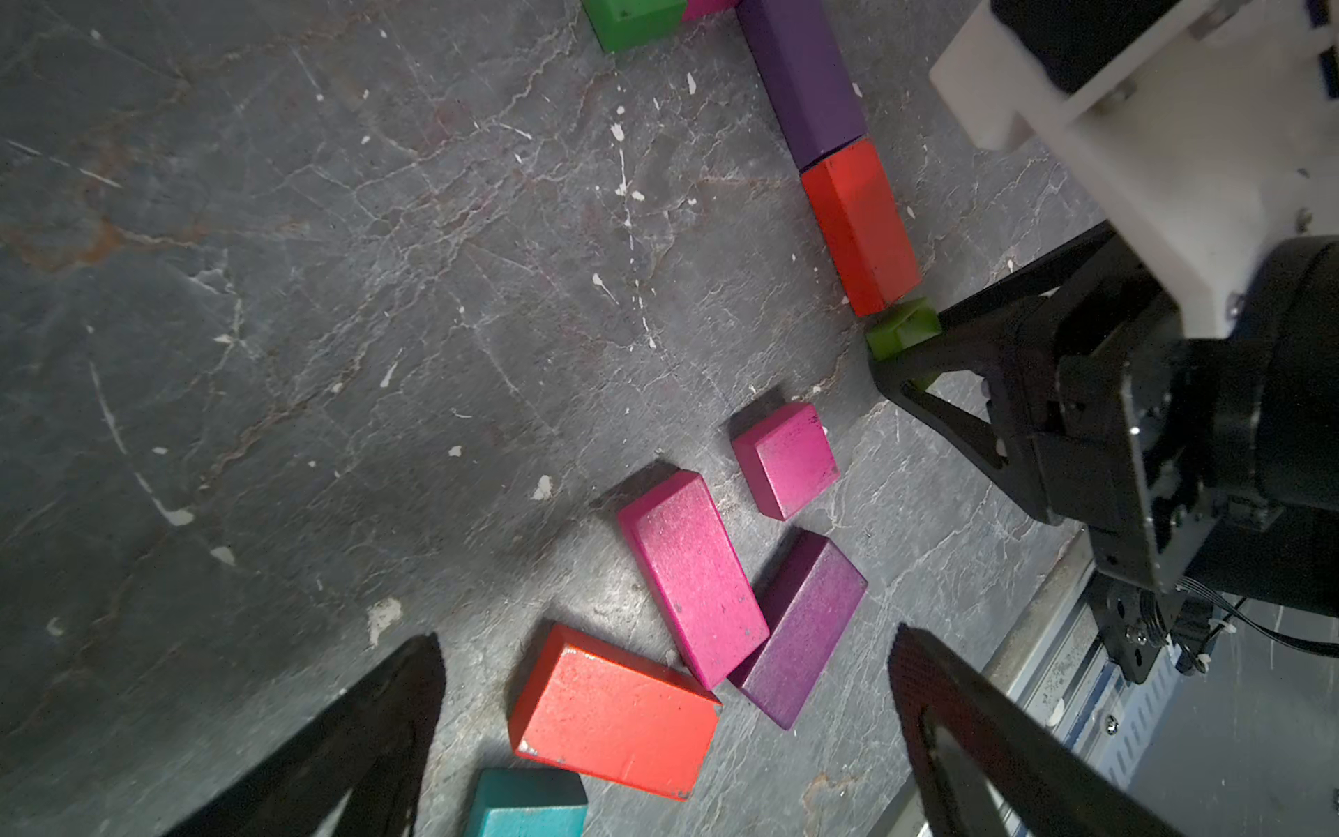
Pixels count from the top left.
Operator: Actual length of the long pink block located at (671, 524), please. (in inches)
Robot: 2.5 in
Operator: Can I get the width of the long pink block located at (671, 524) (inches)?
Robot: 1.2 in
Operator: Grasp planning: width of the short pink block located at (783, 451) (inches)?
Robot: 1.3 in
